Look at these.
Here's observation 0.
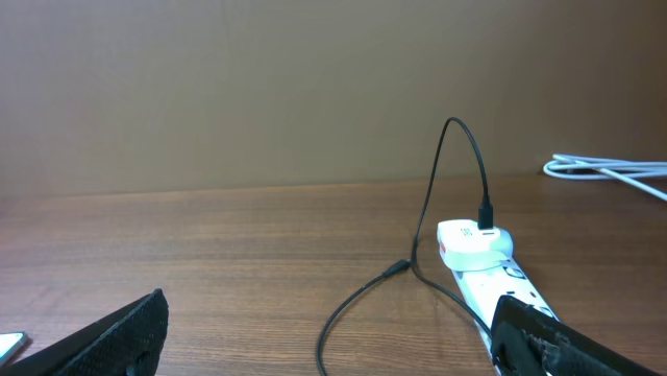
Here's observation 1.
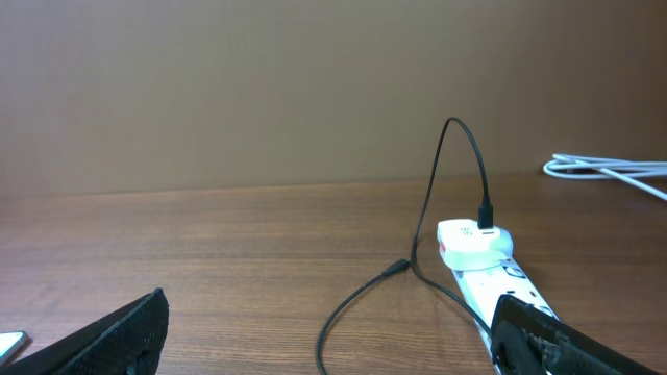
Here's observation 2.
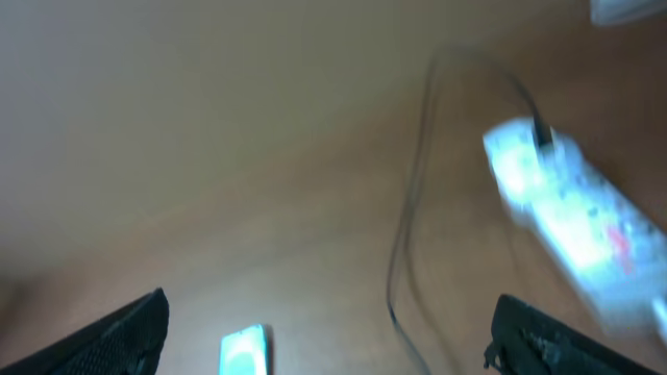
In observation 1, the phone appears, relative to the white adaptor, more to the left.
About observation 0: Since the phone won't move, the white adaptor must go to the left in the image to meet it.
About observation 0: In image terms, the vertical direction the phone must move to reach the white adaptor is up.
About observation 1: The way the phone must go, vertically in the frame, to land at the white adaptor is up.
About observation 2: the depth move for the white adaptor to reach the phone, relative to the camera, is farther
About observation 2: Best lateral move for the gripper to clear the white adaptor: left.
